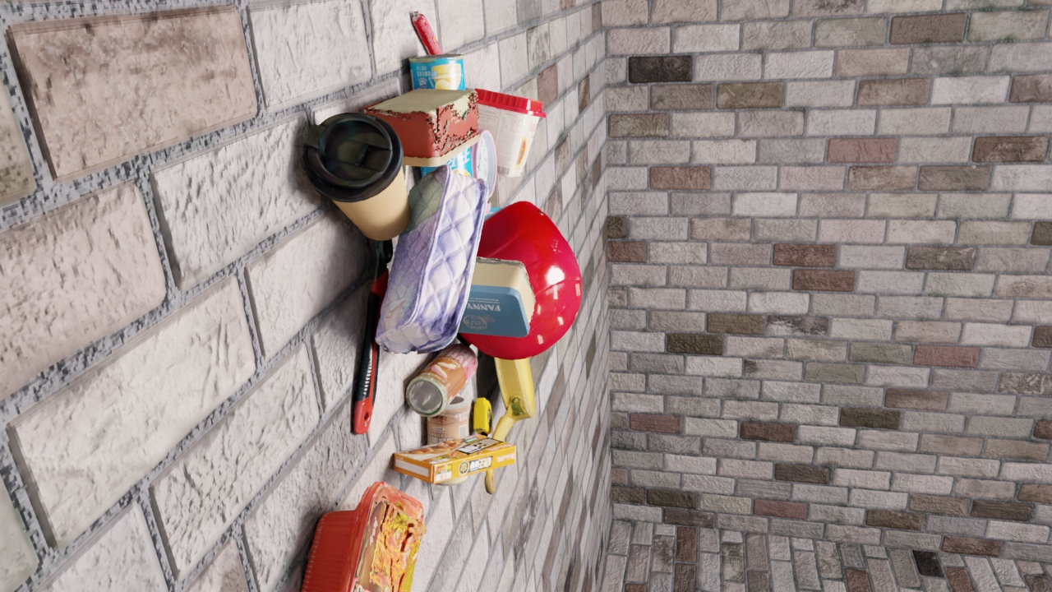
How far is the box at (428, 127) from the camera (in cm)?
84.6
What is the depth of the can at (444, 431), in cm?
105.7
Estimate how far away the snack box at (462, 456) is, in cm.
97.5
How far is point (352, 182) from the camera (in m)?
0.702
